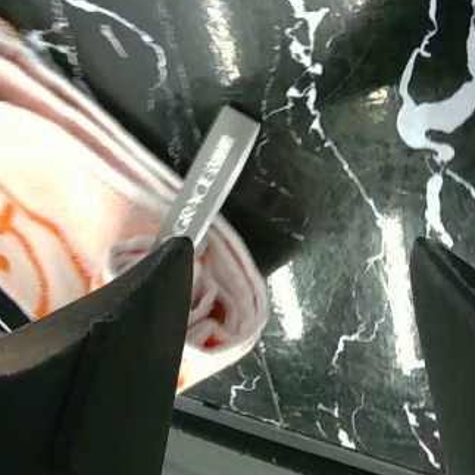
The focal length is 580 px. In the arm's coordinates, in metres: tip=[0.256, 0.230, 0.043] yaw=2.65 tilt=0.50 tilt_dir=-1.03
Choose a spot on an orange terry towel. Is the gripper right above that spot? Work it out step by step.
Orange terry towel: pixel (34, 188)
Going straight down, the gripper lands at: (346, 184)
Gap right in the image ≈ -0.117 m
Gap up in the image ≈ -0.025 m
Image right, in the arm's axes = (cos(yaw), sin(yaw)) = (cos(2.65), sin(2.65)) = (-0.882, 0.472)
Image up, in the arm's axes = (-sin(yaw), cos(yaw)) = (-0.472, -0.882)
Move = gap right × image right + gap up × image up = -0.117 × (-0.882, 0.472) + (-0.025) × (-0.472, -0.882) = (0.115, -0.033) m
New position = tip + move = (0.256, 0.230) + (0.115, -0.033) = (0.371, 0.197) m
Distance to move = √(0.115² + (-0.033)²) = 0.120 m
Lined up (within 0.02 m)? 0.120 ≥ 0.02, so no
